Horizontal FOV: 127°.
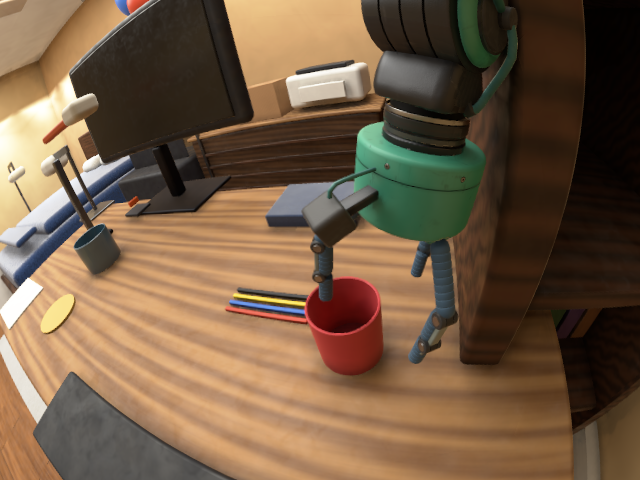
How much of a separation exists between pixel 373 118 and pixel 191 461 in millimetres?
1525

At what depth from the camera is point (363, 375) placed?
0.349m

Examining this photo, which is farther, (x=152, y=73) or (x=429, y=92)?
(x=152, y=73)

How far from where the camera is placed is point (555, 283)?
9.75 inches

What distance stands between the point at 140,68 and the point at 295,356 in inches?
36.05

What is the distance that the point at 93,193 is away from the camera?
2051 mm

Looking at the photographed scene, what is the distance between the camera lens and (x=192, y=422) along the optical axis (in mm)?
322

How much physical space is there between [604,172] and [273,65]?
237.3 cm

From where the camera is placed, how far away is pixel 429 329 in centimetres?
22.3

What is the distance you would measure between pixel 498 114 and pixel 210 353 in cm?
48.6

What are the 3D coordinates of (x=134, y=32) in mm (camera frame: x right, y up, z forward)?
(-563, 630, 583)

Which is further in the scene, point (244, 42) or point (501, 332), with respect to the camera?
point (244, 42)

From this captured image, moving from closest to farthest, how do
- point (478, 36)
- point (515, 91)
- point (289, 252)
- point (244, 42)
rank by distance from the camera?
point (478, 36)
point (515, 91)
point (289, 252)
point (244, 42)

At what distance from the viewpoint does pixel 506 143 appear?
0.544 ft

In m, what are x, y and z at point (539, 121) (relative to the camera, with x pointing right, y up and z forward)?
(0.144, 0.077, 0.139)

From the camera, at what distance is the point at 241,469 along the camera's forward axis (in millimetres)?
264

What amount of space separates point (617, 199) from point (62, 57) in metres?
5.439

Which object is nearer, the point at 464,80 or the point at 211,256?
the point at 464,80

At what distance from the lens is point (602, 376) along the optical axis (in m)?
0.374

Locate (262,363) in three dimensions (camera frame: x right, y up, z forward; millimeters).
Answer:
(-85, -182, 392)

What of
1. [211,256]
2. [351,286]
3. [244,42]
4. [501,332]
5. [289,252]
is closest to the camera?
[501,332]

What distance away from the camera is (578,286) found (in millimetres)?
233

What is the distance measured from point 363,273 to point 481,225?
0.871ft
